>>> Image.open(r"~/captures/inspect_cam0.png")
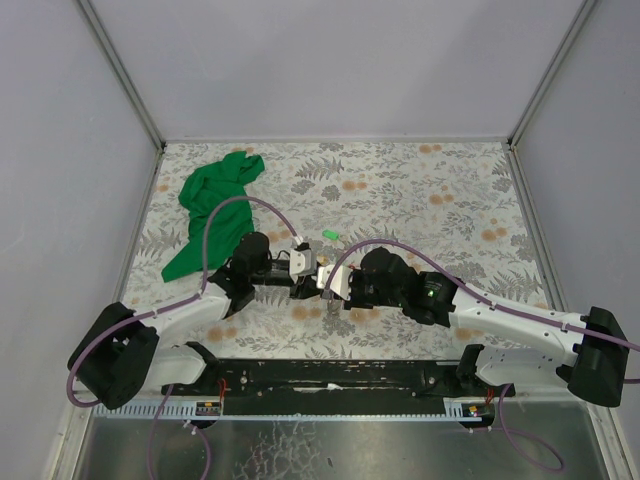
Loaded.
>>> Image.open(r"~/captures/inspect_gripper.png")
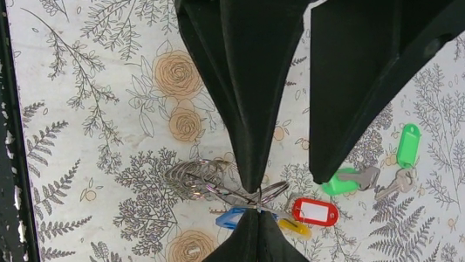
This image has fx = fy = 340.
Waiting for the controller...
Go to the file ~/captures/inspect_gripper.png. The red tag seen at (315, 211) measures 22 millimetres across.
